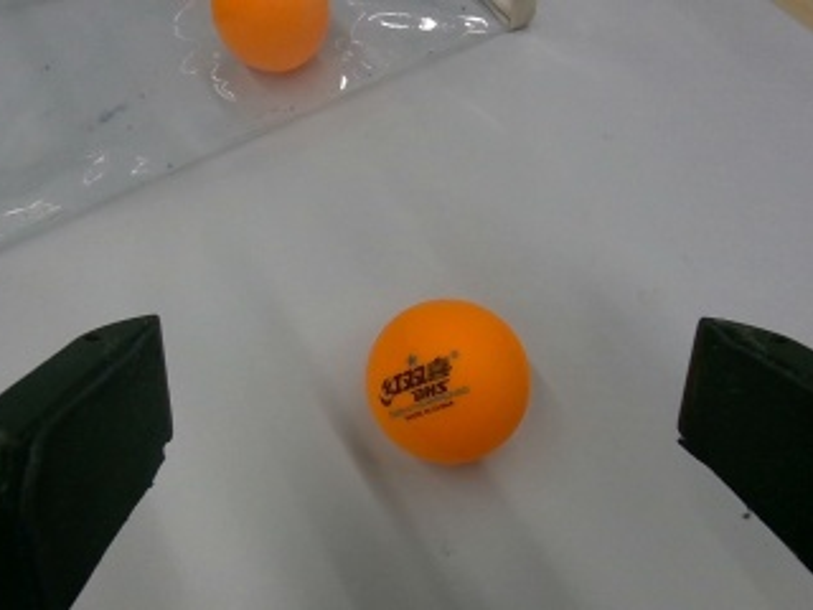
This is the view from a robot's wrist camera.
<question>Depth to the orange ball near (448, 362), please. I need it in millimeters.</question>
<answer>118 millimeters</answer>
<question>Give me the width of the orange ball near (448, 362), please. I need it in millimeters.</question>
<answer>37 millimeters</answer>
